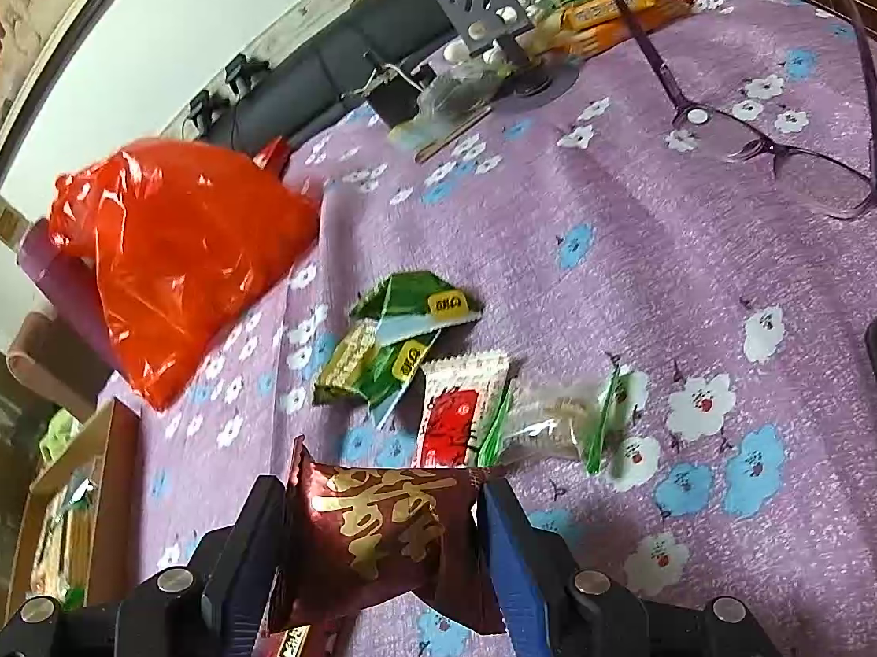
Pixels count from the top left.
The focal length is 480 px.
- Estimate the physical length of the green snack packet near [414, 303] from the picture. Use cm.
- Estimated 5.3 centimeters.
- Do you know how wide the green snack packet near [414, 303] is in cm?
- Probably around 3.3 centimeters.
- For the cardboard box and the green snack packet near [414, 303], which is farther from the camera?
- The more distant is the cardboard box.
- Any idea how far the cardboard box near [112, 463] is from the green snack packet near [414, 303] in cm?
- roughly 31.3 centimeters
